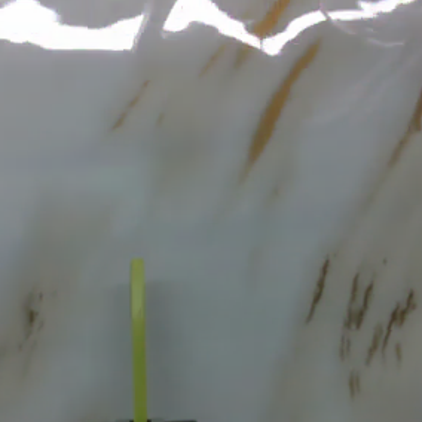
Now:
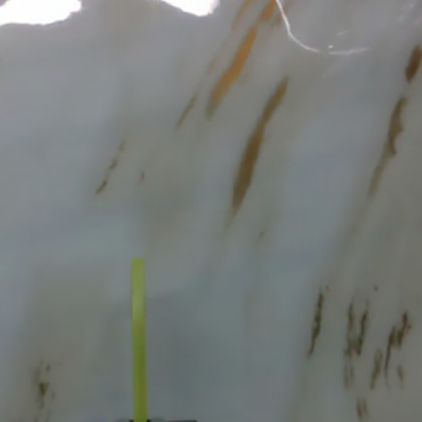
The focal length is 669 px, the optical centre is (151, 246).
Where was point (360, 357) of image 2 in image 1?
[359, 330]
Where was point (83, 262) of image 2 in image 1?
[90, 195]
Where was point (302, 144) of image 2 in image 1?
[326, 108]
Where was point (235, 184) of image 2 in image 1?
[253, 139]
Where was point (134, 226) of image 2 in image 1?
[145, 167]
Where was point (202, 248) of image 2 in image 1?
[212, 198]
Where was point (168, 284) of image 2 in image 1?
[173, 229]
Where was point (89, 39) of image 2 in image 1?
out of view
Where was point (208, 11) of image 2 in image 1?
out of view
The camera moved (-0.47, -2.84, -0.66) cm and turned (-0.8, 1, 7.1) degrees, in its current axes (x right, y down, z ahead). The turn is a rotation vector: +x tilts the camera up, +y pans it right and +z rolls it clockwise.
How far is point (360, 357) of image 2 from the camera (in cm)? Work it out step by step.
Same point in image 1: (359, 330)
Lens distortion: small
Without the rotation = (359, 330) rotated by (0.8, -1, -7.1) degrees = (354, 295)
Shift in y = 295 - 357 = -62 px
Pixels from centre = 295 - 246 = 49 px
Depth = (focal length * move down - pixels from centre * move ahead) / shift = (669 * (-2.84) - 49 * (-0.66)) / (-62) = (-1899.96 - (-32.34)) / (-62) = -1867.62 / (-62) = 30.1 cm
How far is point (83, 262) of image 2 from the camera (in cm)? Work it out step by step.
Same point in image 1: (90, 195)
Lens distortion: small
Without the rotation = (90, 195) rotated by (0.8, -1, -7.1) degrees = (72, 194)
Shift in y = 194 - 262 = -68 px
Pixels from centre = 194 - 246 = -52 px
Depth = (focal length * move down - pixels from centre * move ahead) / shift = (669 * (-2.84) - (-52) * (-0.66)) / (-68) = (-1899.96 - 34.32) / (-68) = -1934.28 / (-68) = 28.4 cm
